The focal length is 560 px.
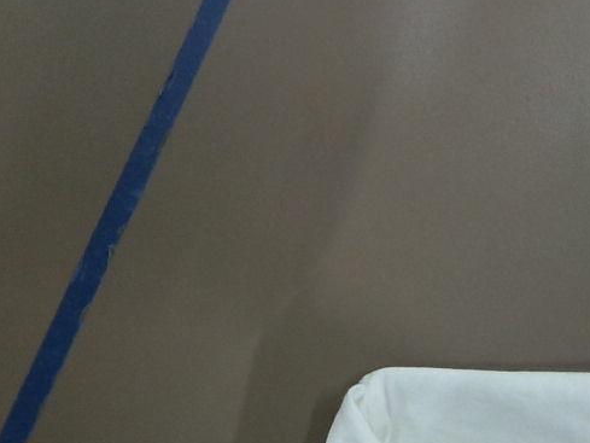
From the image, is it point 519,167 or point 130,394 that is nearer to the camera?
point 130,394

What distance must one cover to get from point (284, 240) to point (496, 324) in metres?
0.090

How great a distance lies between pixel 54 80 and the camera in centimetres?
21.9

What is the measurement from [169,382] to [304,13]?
154 millimetres

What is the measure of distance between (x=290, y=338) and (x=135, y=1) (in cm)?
14.6

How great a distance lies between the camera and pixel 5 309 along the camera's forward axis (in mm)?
209

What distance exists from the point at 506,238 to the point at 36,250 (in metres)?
0.181

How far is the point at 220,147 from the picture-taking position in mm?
221

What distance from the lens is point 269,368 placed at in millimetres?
212

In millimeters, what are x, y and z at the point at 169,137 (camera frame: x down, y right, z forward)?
(-33, -49, 220)

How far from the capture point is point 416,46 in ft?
0.759

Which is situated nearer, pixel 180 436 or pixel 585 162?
pixel 180 436

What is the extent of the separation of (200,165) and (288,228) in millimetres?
42

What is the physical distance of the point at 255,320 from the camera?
21.4 centimetres

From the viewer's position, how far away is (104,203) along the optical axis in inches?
8.47

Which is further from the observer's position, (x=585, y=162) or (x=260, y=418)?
(x=585, y=162)

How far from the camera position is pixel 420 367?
8.45 inches

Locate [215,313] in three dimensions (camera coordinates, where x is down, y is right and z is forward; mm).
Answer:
(34, -30, 213)

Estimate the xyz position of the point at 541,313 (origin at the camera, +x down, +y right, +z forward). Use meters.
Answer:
(0.037, 0.099, 0.222)

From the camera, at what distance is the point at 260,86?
22.5cm

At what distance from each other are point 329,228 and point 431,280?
0.148ft
